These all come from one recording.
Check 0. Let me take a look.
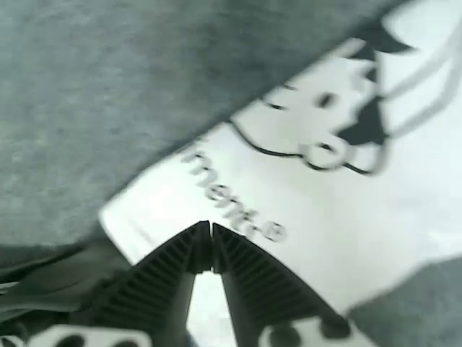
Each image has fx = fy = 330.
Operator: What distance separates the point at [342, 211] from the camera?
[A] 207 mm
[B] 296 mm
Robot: [A]
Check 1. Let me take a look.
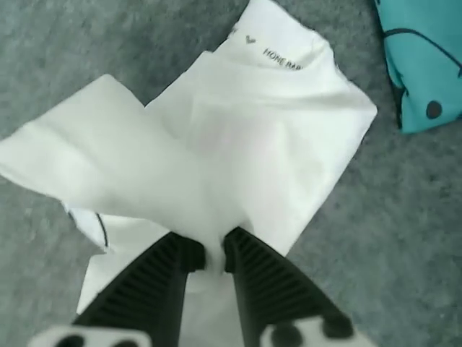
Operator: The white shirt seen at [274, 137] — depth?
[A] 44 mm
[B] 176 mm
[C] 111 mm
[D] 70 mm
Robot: [B]
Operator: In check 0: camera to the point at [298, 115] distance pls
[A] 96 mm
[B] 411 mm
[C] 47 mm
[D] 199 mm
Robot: [D]
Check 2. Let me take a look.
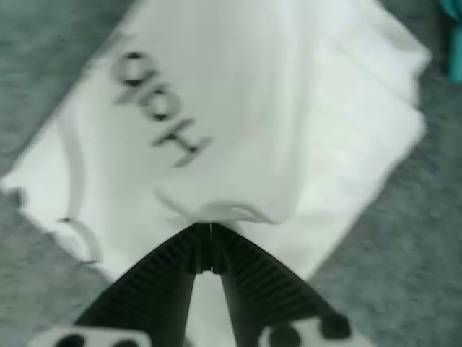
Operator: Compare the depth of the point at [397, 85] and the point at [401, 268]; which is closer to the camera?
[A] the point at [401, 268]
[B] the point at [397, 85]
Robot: [B]
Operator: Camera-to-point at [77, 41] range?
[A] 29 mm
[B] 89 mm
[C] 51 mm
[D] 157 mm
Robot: [D]
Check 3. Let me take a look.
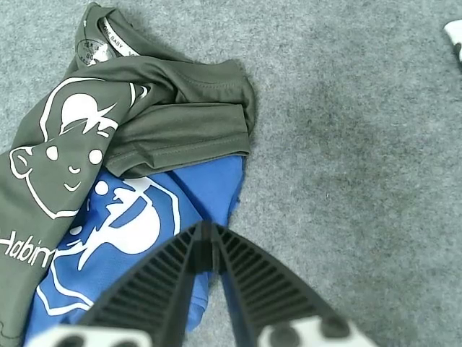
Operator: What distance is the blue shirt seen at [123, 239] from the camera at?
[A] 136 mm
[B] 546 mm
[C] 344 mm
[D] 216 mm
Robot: [D]
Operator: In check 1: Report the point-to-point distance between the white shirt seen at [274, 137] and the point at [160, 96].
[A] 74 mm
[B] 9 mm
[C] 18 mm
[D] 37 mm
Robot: [A]
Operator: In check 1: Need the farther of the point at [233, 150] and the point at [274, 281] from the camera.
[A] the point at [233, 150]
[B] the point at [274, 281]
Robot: [A]
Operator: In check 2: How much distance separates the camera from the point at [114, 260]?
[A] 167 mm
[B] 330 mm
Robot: [A]
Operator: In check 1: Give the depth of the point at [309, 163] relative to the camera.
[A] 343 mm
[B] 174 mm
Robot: [B]
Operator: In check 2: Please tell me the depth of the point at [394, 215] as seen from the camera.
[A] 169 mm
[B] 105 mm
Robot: [A]
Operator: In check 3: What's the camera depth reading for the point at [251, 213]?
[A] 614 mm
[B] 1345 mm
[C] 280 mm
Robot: [C]
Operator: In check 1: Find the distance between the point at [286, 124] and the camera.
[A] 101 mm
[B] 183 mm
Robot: [B]
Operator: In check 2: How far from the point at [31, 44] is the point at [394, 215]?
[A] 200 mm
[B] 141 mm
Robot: [A]
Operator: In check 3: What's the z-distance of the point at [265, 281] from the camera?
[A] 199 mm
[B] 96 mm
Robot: [B]
